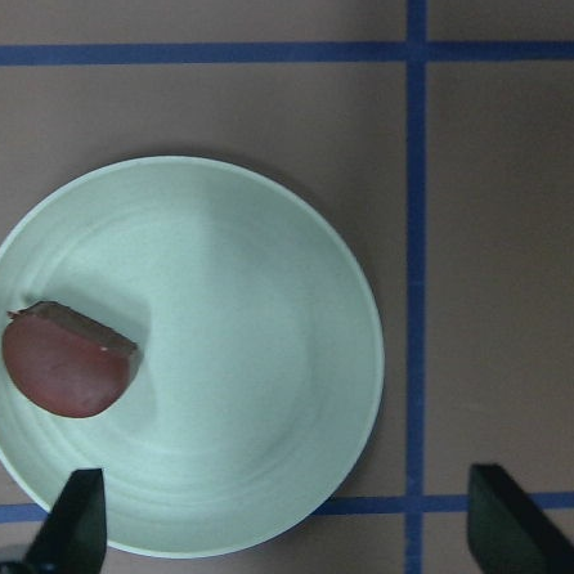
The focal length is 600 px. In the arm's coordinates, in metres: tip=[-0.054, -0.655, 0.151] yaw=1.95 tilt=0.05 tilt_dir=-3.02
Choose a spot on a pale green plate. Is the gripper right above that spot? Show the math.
Pale green plate: pixel (242, 420)
Spot straight below the gripper: (259, 358)
Gap right in the picture ≈ -0.010 m
Gap up in the picture ≈ -0.033 m
Picture right, in the arm's axes = (cos(yaw), sin(yaw)) = (cos(1.95), sin(1.95)) = (-0.370, 0.929)
Picture up, in the arm's axes = (-sin(yaw), cos(yaw)) = (-0.929, -0.370)
Move = gap right * picture right + gap up * picture up = -0.010 * (-0.370, 0.929) + (-0.033) * (-0.929, -0.370) = (0.034, 0.003) m
Target = tip + move = (-0.054, -0.655) + (0.034, 0.003) = (-0.020, -0.652) m
Distance to move = sqrt(0.034^2 + 0.003^2) = 0.034 m
Lined up (within 0.02 m)? 0.034 >= 0.02, so no
